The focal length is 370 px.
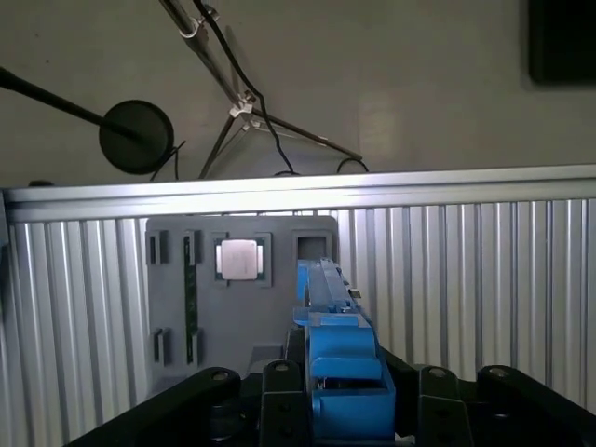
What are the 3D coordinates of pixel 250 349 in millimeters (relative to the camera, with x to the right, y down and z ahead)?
(-52, 132, 401)

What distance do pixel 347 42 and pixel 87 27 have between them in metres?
0.841

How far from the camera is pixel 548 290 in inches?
16.34

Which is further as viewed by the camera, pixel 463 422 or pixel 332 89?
pixel 332 89

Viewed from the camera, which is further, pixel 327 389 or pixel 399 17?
pixel 399 17

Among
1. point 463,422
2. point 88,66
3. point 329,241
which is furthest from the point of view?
point 88,66

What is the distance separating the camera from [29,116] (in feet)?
3.883

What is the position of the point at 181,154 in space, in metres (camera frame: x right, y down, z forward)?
(-0.374, -0.239, 1.181)

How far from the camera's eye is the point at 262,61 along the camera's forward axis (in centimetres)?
118.3

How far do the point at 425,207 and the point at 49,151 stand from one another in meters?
1.246

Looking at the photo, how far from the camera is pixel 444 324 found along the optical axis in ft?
1.357

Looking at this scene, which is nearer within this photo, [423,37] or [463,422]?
[463,422]

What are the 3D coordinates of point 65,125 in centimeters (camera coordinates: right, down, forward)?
(-75.4, -33.6, 118.6)

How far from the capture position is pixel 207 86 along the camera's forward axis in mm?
1179

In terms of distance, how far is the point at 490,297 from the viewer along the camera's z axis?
0.412 metres

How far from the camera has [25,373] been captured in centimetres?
40.4

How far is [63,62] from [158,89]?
32.0 cm

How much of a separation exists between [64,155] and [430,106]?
120.3 cm

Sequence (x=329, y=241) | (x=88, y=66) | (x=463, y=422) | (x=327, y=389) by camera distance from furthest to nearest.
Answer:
(x=88, y=66) → (x=329, y=241) → (x=327, y=389) → (x=463, y=422)

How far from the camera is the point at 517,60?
120.3cm

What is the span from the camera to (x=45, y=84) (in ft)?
3.868

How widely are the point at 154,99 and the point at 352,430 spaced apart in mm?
1273

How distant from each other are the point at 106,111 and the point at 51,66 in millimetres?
229
